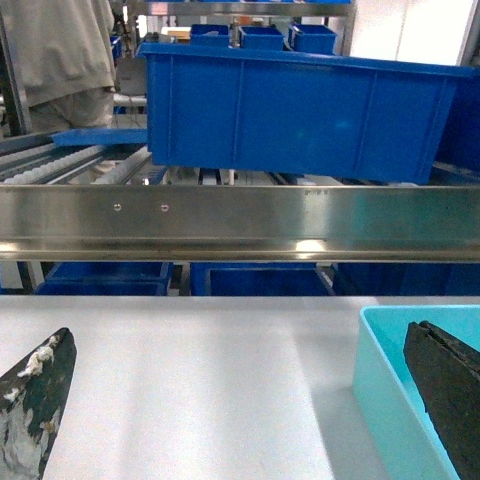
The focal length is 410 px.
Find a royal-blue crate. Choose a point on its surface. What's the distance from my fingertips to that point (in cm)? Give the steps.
Where the fingertips would meet: at (240, 341), depth ≈ 10.0 cm
Royal-blue crate: at (357, 125), depth ≈ 60.4 cm
Ahead = object depth − fingertip depth = 60.4 − 10.0 = 50.4 cm
Right of the fingertips ≈ 21.8 cm
Down from the fingertips ≈ -20.8 cm
Distance = √(ahead² + right² + down²) = √(50.4² + 21.8² + (-20.8)²) = 58.7 cm
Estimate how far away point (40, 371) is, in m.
0.081
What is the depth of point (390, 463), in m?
0.352
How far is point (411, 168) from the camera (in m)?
0.632
